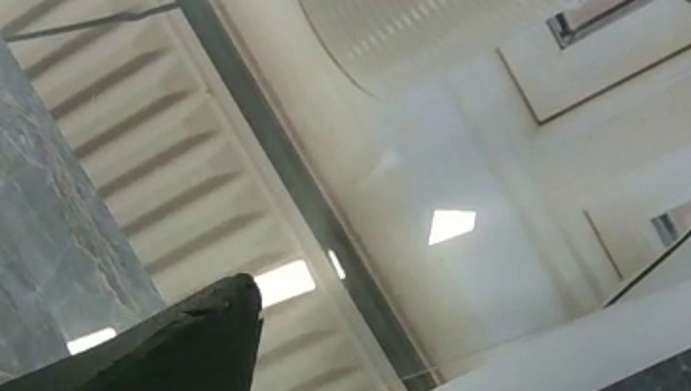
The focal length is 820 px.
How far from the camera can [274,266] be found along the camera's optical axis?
188mm

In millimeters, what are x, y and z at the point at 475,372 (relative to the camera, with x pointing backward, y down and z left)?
(-180, 39, -29)

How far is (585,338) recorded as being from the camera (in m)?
0.171

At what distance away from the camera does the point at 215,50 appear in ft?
0.599

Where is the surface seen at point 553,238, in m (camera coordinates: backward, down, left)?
(-0.169, 0.009, -0.044)

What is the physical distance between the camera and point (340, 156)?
7.04 inches

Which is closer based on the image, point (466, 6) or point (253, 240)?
point (466, 6)

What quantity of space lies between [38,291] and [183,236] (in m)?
0.043

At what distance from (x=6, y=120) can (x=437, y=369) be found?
11.7cm

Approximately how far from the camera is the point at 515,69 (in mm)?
165

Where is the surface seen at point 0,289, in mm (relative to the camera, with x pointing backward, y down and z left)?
(-215, 23, 81)

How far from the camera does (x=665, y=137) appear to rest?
0.520 feet

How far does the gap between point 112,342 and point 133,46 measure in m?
0.090

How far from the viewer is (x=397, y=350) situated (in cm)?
18.4

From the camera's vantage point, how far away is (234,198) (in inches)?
7.40

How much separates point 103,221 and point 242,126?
0.043 metres

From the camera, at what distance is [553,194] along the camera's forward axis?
167 millimetres

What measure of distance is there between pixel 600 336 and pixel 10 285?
0.463 ft

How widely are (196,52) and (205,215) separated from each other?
0.036 metres

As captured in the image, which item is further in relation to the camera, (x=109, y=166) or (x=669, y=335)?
(x=109, y=166)

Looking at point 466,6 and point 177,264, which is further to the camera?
point 177,264
